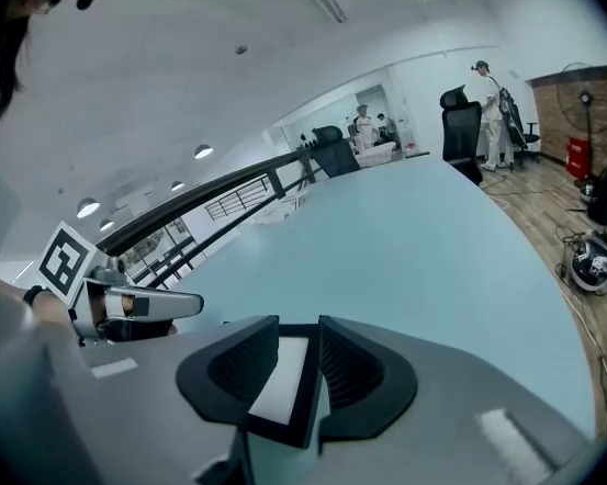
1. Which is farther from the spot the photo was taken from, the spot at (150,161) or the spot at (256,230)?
spot at (150,161)
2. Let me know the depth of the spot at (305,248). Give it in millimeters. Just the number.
348
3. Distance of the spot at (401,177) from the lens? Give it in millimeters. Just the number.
516
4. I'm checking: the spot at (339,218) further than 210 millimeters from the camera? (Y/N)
Y
